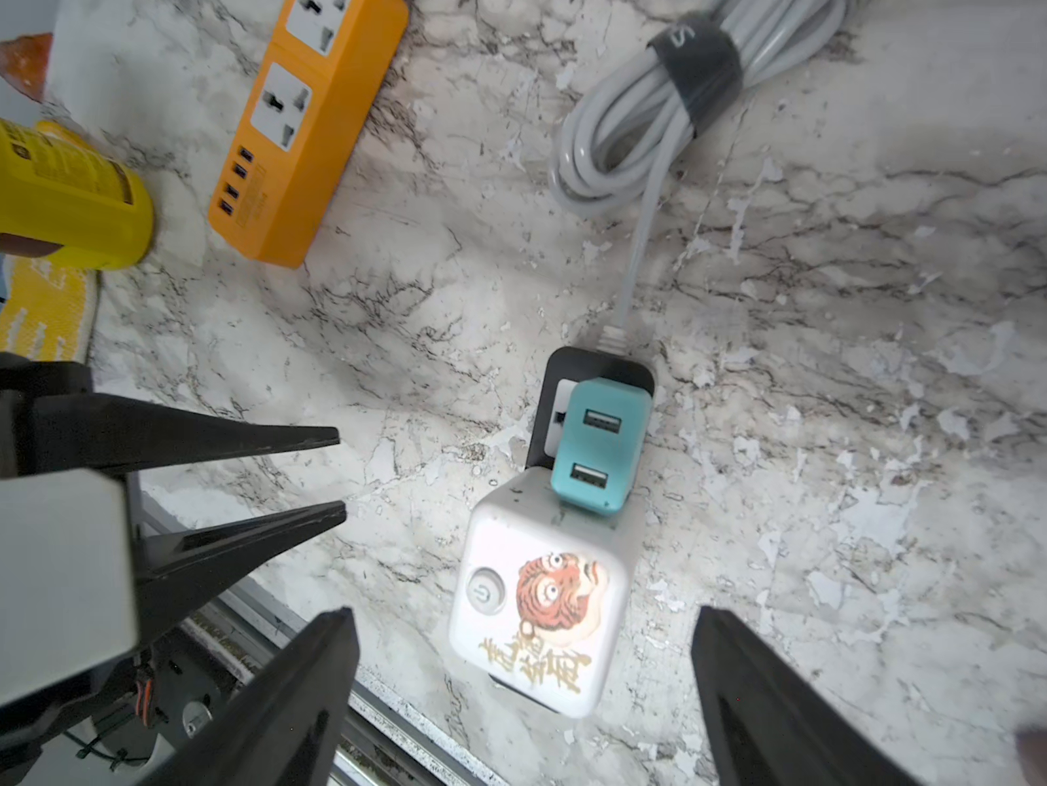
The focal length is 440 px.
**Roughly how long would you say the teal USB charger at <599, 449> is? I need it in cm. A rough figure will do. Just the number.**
4

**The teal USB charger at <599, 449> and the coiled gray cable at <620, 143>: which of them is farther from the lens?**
coiled gray cable

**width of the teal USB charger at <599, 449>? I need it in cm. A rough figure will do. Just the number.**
3

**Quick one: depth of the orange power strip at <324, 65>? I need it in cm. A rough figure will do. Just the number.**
23

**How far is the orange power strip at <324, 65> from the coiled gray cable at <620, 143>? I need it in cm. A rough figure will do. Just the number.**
16

